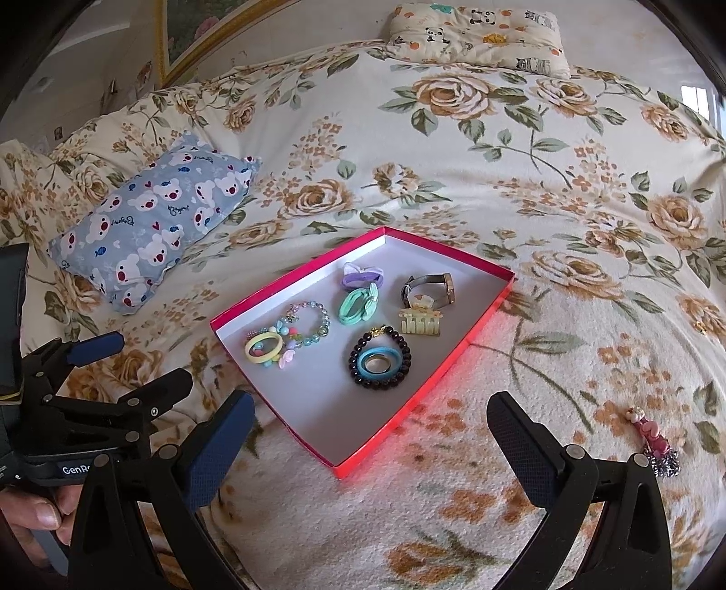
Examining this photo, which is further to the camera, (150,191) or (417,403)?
(150,191)

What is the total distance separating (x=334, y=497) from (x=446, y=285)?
0.233m

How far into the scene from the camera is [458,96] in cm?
43.8

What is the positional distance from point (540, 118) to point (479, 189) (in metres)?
0.226

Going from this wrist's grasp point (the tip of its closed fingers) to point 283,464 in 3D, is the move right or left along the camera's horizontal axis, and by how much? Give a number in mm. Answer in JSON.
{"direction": "left", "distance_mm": 65}

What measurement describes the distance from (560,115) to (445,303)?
515mm

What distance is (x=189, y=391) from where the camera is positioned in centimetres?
14.0

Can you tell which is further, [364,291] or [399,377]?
[364,291]

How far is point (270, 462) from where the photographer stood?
18.2 cm

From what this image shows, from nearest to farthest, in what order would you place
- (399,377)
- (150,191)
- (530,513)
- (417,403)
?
(530,513), (417,403), (399,377), (150,191)

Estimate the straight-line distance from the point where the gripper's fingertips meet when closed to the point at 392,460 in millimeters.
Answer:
83

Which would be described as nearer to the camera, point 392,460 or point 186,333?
point 392,460

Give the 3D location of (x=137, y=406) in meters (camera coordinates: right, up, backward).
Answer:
(-0.111, -0.046, -0.093)

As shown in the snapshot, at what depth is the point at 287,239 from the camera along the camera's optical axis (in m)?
0.508

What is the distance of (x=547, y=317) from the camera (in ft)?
0.854

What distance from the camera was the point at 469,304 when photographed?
293mm

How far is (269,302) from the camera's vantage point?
0.318 m

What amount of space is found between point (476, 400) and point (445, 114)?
55.6cm

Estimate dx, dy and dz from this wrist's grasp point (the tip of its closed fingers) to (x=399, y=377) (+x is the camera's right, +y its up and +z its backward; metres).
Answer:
(0.025, -0.020, -0.101)

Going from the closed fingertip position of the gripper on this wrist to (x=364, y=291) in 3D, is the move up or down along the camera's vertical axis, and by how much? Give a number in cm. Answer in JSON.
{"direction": "up", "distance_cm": 5.8}

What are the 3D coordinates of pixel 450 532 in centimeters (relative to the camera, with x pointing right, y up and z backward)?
(4.9, -13.2, -12.2)

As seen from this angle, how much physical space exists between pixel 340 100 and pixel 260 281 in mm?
468

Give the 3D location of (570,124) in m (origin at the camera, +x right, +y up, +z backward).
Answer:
(0.421, 0.388, -0.366)

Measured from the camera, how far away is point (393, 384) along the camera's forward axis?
0.747ft

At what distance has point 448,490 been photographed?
14.7 cm

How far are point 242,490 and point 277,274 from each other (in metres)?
0.303

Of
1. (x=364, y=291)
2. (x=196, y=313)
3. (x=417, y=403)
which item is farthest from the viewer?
(x=196, y=313)
